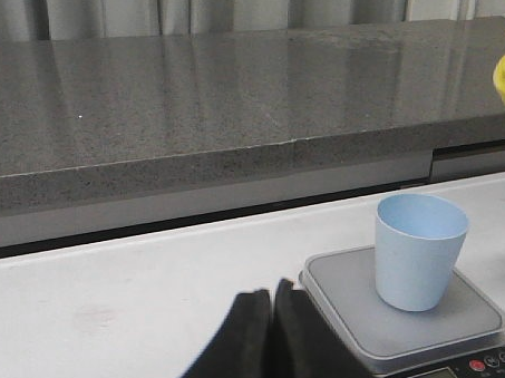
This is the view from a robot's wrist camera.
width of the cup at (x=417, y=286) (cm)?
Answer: 6.7cm
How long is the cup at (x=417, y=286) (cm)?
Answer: 10.1cm
